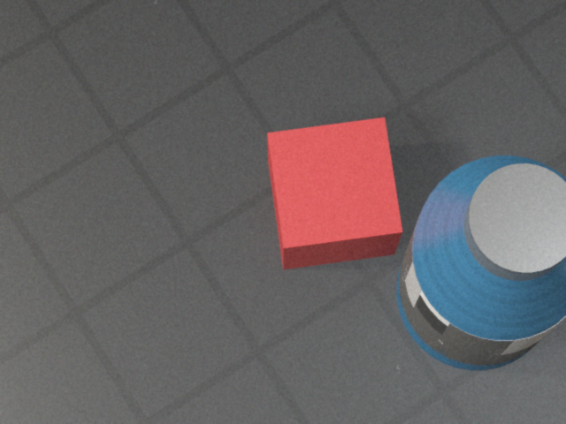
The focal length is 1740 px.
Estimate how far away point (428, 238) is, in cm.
49.8
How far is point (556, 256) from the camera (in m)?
0.465
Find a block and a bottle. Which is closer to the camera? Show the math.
Block: at (333, 193), depth ≈ 55.3 cm
Bottle: at (486, 263), depth ≈ 47.1 cm
Comparison: 47.1 < 55.3
Closer to the camera: bottle
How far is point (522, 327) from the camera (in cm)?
49.5
